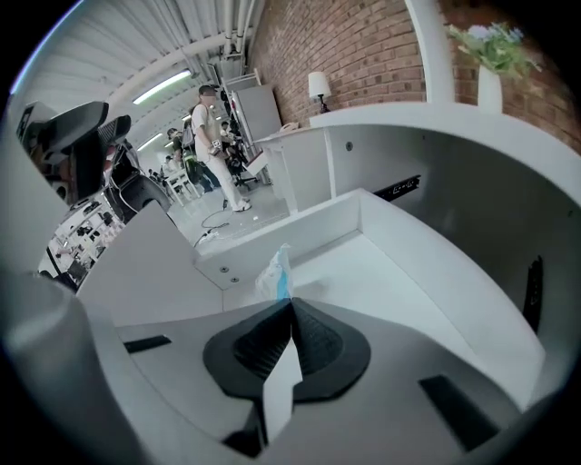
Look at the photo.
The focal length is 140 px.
| front-most of the spot at pixel (x=284, y=229), the spot at pixel (x=370, y=179) | The spot at pixel (x=284, y=229). |
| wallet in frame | No. |
| open white drawer in frame | Yes. |
| d(the spot at pixel (x=174, y=174), the spot at pixel (x=310, y=141)) | 145.5 inches. |
